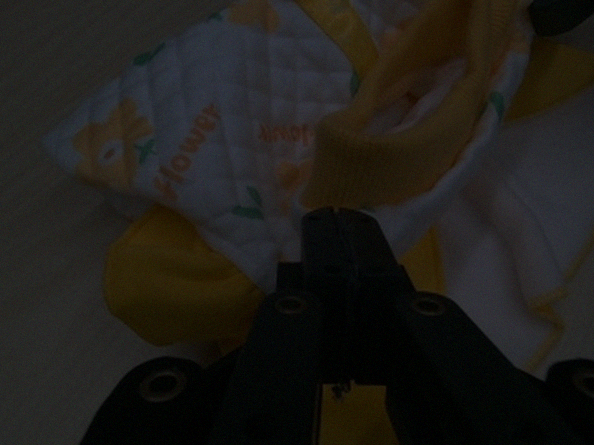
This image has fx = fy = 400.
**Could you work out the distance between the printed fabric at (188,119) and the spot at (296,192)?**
approximately 1.5 inches

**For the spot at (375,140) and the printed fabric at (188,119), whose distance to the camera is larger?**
the printed fabric at (188,119)

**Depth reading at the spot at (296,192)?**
approximately 4.8 inches

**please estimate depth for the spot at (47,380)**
approximately 5.1 inches

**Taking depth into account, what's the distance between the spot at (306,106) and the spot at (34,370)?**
approximately 4.9 inches

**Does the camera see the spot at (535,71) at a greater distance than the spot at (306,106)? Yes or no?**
yes

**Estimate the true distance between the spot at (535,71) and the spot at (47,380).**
approximately 9.7 inches

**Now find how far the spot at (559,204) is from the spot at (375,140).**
approximately 4.7 inches

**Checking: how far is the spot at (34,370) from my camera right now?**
approximately 5.2 inches

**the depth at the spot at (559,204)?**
approximately 6.6 inches

